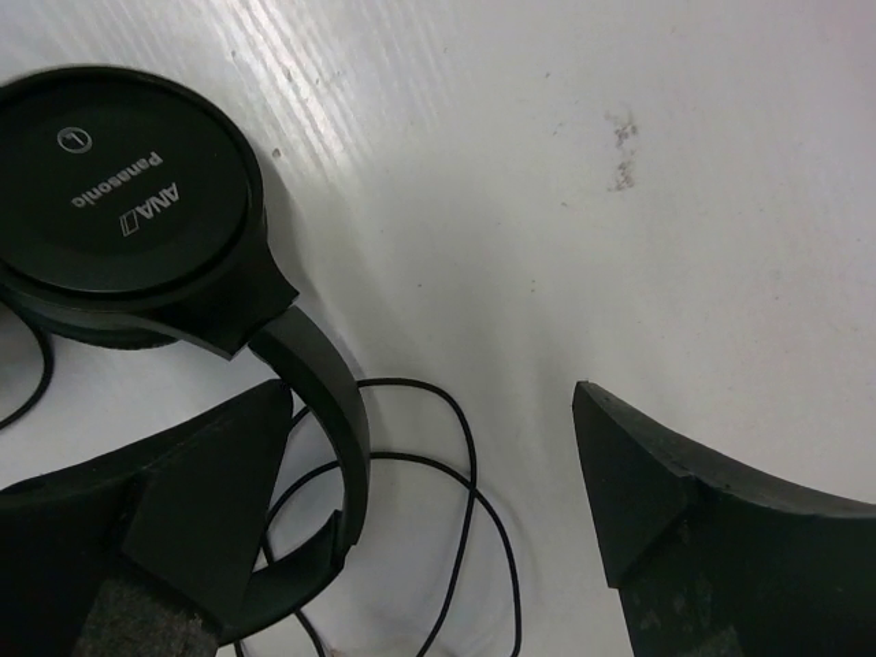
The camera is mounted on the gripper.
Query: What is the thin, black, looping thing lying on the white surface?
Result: It is a thin black cable.
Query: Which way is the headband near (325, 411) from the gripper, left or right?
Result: Left.
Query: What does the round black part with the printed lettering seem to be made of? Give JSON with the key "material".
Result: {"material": "plastic"}
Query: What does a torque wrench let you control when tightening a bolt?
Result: It lets you control how much turning force is applied to the bolt.
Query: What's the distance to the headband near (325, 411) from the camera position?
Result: About 0.142 m.
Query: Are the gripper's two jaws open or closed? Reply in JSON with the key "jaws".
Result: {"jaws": "open"}
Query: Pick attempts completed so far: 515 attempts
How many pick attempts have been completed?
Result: 515 attempts
